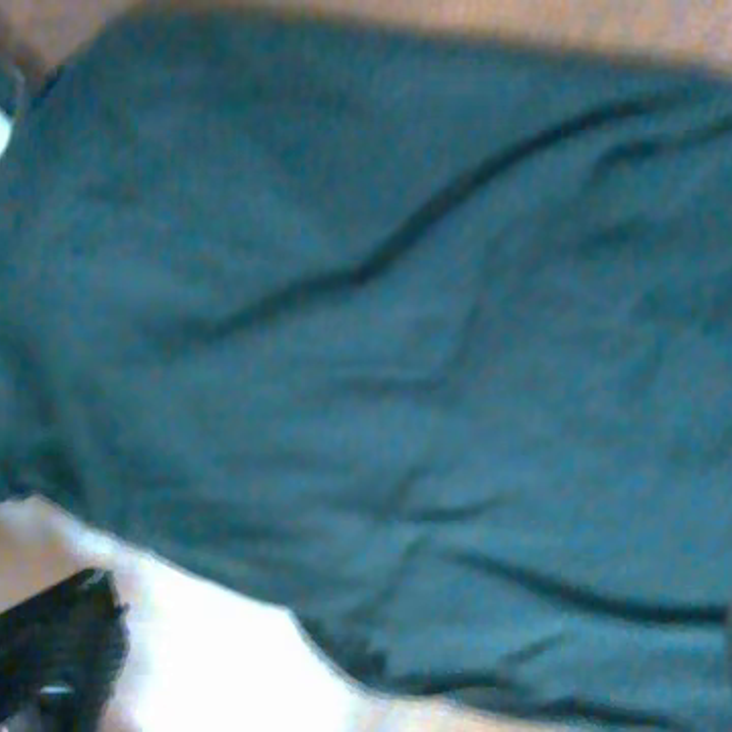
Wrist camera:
is the fabric near x=505, y=342 left of the jaws

nope

Give the along-axis distance from the fingertip plane to the fabric near x=505, y=342. Use centimeters.

15.2 cm

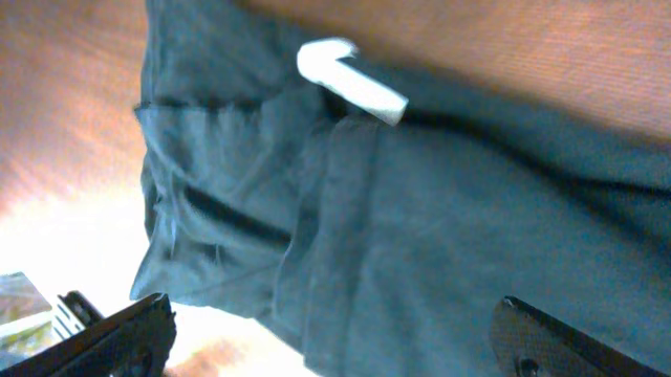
is the cloth near x=350, y=228 left of the jaws

nope

Give the along-axis distance from the fingertip plane to the cloth near x=350, y=228. Use centimeters.

9.9 cm

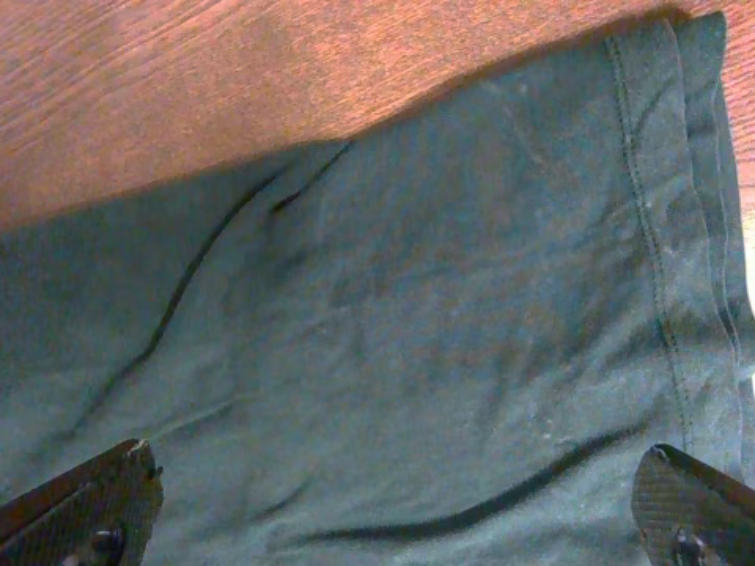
Give the along-axis distance from the fingertip plane to the fabric near x=403, y=323. Use centimeters.

14.0 cm

